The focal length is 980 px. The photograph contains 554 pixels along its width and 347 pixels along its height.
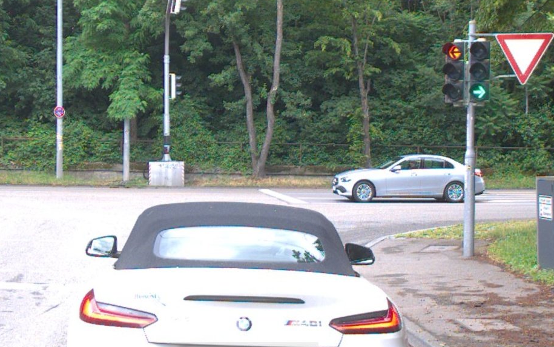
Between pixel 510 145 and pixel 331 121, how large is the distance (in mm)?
10385

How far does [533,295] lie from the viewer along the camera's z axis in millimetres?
11387

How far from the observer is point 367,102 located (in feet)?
134

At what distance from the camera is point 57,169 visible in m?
40.0

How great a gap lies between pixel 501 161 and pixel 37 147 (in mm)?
19694

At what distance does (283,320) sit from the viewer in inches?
184

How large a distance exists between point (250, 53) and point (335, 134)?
4.92 m

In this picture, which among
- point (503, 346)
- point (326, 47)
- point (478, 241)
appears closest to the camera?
point (503, 346)

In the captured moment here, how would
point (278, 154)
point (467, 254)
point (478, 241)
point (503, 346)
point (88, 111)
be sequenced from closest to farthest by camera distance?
point (503, 346)
point (467, 254)
point (478, 241)
point (88, 111)
point (278, 154)

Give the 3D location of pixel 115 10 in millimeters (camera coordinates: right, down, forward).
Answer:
(-6591, -6338, 39495)

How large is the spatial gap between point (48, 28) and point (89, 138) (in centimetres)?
682

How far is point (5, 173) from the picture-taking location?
3969 cm

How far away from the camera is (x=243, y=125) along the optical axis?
41479mm

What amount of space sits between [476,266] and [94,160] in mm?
28587

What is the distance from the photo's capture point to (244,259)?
5.34 m

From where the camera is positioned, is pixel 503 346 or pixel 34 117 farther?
pixel 34 117

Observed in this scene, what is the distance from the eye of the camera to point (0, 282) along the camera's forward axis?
11.9 metres

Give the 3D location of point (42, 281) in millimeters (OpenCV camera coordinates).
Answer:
(-2945, 1291, 12107)

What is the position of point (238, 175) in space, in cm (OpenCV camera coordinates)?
(-162, 8, 4079)

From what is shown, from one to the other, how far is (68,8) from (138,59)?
7.64 meters

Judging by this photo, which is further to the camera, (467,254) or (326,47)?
(326,47)

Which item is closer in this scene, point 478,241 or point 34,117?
point 478,241

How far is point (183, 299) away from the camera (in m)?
4.69
